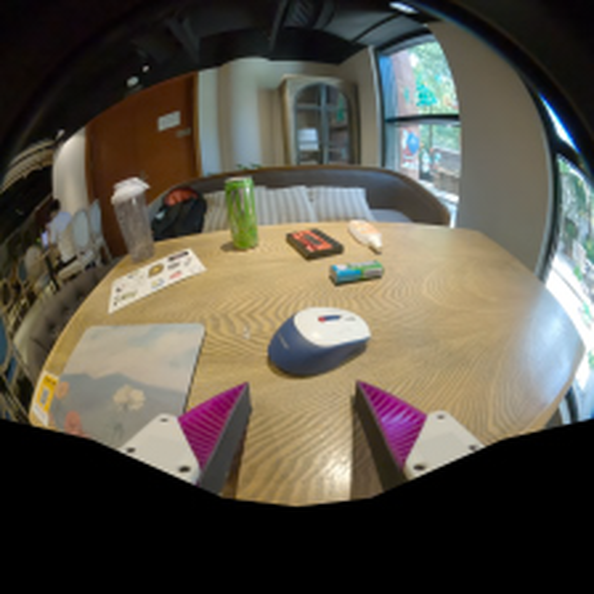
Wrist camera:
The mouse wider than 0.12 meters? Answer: no
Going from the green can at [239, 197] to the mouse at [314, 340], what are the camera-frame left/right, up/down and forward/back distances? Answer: right: 0.128 meters; down: 0.234 meters; back: 0.196 meters
